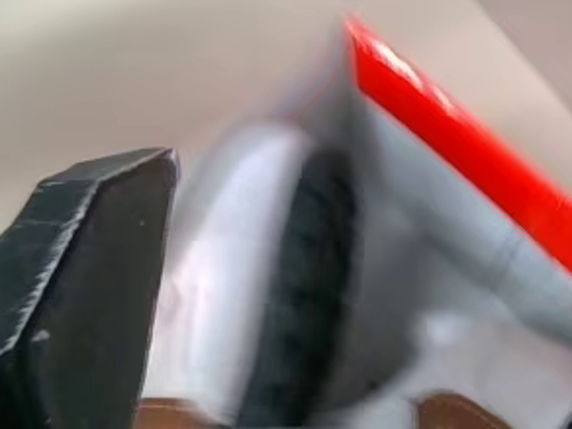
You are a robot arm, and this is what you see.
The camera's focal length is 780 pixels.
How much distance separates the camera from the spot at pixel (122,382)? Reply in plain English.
Roughly 0.080 metres from the viewpoint.
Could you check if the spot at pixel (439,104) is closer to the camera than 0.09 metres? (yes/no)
no
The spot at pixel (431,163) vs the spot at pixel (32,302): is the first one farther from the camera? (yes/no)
yes
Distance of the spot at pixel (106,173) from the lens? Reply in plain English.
Maybe 0.083 metres.
